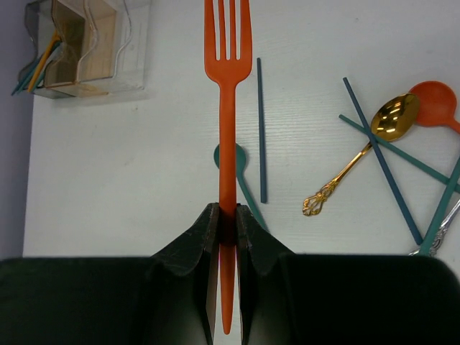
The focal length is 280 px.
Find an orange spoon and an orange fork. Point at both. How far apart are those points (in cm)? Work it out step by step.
Orange spoon: pixel (438, 100), depth ≈ 26.6 cm
Orange fork: pixel (232, 71), depth ≈ 12.4 cm
Offset in the image plane ≈ 20.1 cm
Depth offset = 26.6 − 12.4 = 14.2 cm
Total distance = √(offset in the image plane² + depth offset²) = √(20.1² + 14.2²) = 24.6 cm
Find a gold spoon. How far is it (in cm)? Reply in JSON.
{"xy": [395, 118], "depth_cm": 27.5}
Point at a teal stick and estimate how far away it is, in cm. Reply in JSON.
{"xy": [443, 179], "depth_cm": 26.7}
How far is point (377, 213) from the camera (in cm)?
29.4
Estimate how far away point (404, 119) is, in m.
0.272
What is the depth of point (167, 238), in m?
0.407
